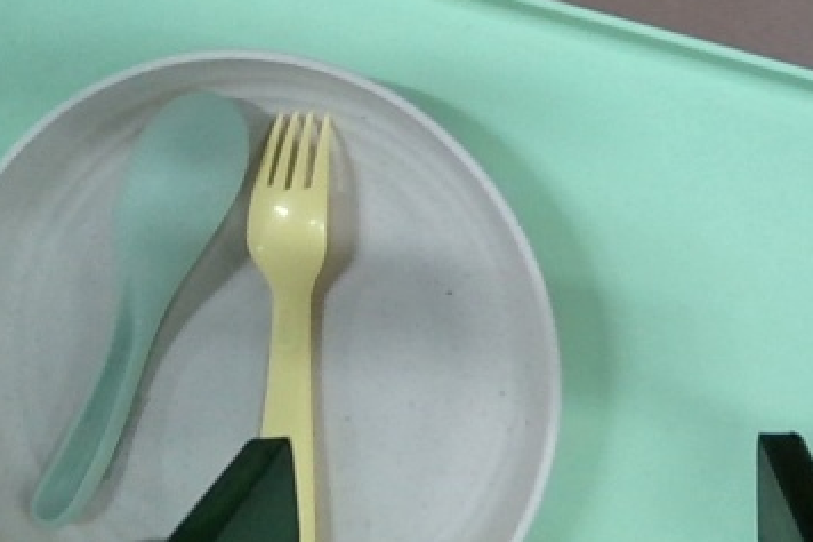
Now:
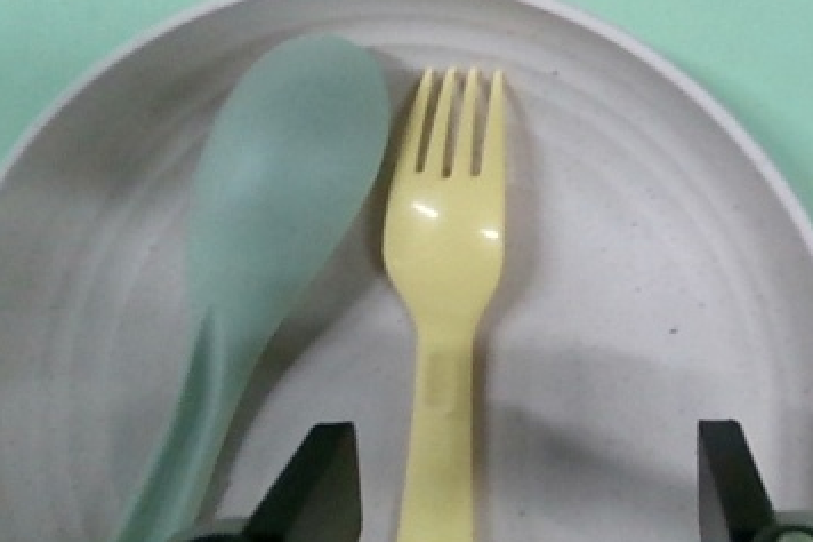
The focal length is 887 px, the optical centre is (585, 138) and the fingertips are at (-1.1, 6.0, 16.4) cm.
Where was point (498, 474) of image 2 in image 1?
[328, 389]
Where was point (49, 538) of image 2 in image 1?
[22, 437]
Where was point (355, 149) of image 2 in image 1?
[225, 171]
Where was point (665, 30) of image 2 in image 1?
[446, 87]
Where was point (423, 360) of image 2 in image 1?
[277, 313]
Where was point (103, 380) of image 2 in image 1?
[60, 326]
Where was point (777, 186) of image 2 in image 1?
[501, 207]
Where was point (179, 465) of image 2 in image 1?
[112, 388]
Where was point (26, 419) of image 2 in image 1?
[6, 355]
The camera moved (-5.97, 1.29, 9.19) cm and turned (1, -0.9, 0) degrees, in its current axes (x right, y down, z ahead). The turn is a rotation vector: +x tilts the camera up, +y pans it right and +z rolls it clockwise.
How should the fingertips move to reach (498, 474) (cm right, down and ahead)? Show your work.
Same point in image 1: (328, 389)
Lens distortion: small
Corrected for the turn = (328, 389) rotated by (-1, 0.9, 0) degrees = (342, 405)
Parallax in x = 342 - 498 = -156 px
Pixels from centre = 342 - 585 = -243 px
Depth = (focal length · move right - pixels from centre · move ahead) / parallax = (887 · (-5.97) - (-243) · 9.19) / (-156) = (-5295.39 - (-2233.17)) / (-156) = -3062.22 / (-156) = 19.6 cm
Right of the camera = (x - centre x) · depth / focal length = (498 - 585) · 19.6 / 887 = -1.9 cm
Down from the camera = (y - centre y) · depth / focal length = (474 - 138) · 19.6 / 887 = 7.4 cm
From the fingertips = (right, down, depth) - fingertips = (-1.9, 7.4, 19.6) - (-1.1, 6.0, 16.4) = (-0.8, 1.4, 3.2) cm
Between the fingers? no
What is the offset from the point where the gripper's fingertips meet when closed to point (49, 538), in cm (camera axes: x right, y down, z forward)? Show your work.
Same point in image 1: (22, 437)
Lens distortion: small
Corrected for the turn = (22, 437) rotated by (-1, 0.9, 0) degrees = (38, 451)
Parallax in y = 451 - 538 = -87 px
Pixels from centre = 451 - 138 = 313 px
Depth = (focal length · move down - pixels from centre · move ahead) / parallax = (887 · 1.29 - 313 · 9.19) / (-87) = (1144.23 - 2876.47) / (-87) = -1732.24 / (-87) = 19.9 cm
Right of the camera ≈ -12.2 cm
Down from the camera ≈ 9.1 cm
From the fingertips = (right, down, depth) - fingertips = (-12.2, 9.1, 19.9) - (-1.1, 6.0, 16.4) = (-11.1, 3.1, 3.5) cm
Between the fingers? no
